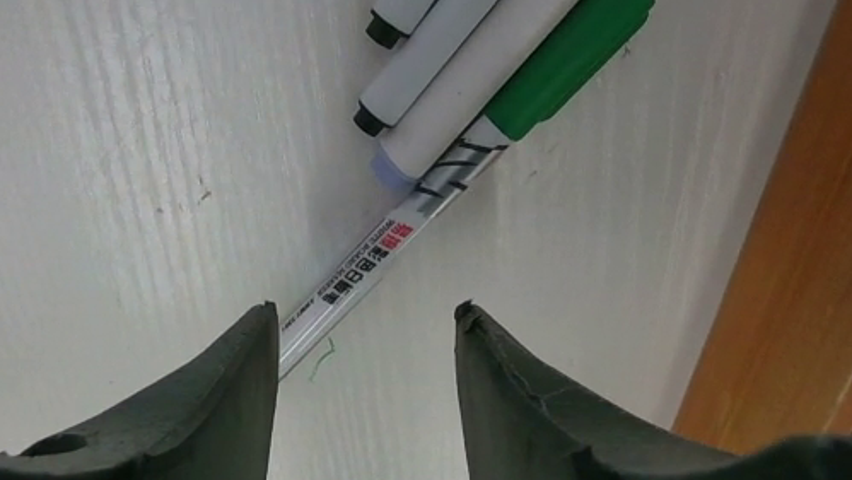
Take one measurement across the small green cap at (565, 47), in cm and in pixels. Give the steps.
True size: about 1.3 cm
Opposite edges: (550, 33), (594, 73)
Apparent size = sqrt((594 - 550)^2 + (73 - 33)^2) = 59 px
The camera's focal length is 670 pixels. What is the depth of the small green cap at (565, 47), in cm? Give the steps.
Depth = focal length * true size / apparent size = 670 * 1.3 / 59 = 14.8 cm
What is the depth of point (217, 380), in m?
0.097
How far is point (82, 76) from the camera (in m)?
0.151
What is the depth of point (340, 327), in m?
0.186
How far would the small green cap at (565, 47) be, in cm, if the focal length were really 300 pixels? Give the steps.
Depth = focal length * true size / apparent size = 300 * 1.3 / 59 = 6.6 cm
